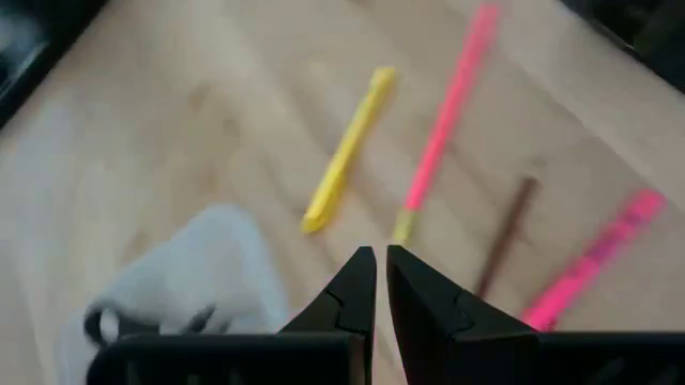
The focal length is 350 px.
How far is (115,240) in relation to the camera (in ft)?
1.097

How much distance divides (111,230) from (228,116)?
0.170 meters

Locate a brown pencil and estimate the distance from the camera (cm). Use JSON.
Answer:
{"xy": [502, 241], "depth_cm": 20.1}

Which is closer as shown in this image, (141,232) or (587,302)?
(587,302)

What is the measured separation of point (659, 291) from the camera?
169mm

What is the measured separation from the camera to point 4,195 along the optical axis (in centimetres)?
42.5

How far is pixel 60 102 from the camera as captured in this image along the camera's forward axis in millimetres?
407

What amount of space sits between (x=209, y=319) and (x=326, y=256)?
0.372 ft

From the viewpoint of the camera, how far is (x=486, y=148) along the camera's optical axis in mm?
213

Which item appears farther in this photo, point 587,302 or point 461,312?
point 587,302

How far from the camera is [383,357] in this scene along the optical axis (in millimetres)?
218

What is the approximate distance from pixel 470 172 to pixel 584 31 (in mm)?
104

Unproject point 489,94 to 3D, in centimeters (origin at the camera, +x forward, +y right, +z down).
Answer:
(21.7, 9.1, -6.4)

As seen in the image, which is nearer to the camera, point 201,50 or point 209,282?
point 209,282

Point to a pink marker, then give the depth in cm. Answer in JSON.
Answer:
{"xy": [594, 262], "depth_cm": 18.2}

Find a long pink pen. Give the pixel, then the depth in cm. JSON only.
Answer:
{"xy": [444, 119], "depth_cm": 22.5}

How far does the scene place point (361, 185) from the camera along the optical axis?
24.2 cm

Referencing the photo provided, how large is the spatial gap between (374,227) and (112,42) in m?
0.371

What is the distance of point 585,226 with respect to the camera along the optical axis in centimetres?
18.6

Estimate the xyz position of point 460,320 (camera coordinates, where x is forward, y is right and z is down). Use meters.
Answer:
(0.062, 0.021, 0.022)

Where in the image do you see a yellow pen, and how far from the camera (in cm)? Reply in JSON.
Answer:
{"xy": [344, 151], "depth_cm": 24.4}
